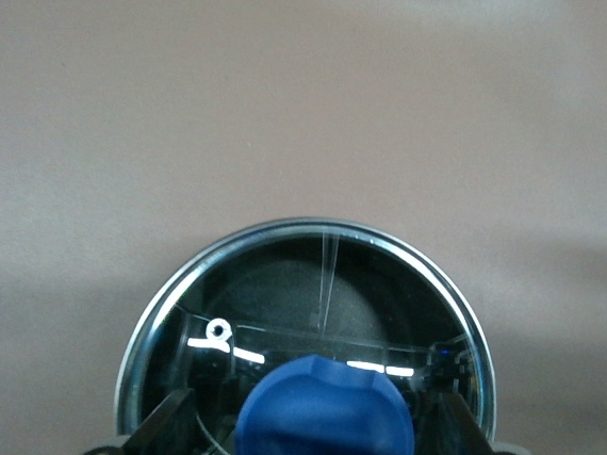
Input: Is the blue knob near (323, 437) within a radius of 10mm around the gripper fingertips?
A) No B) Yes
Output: A
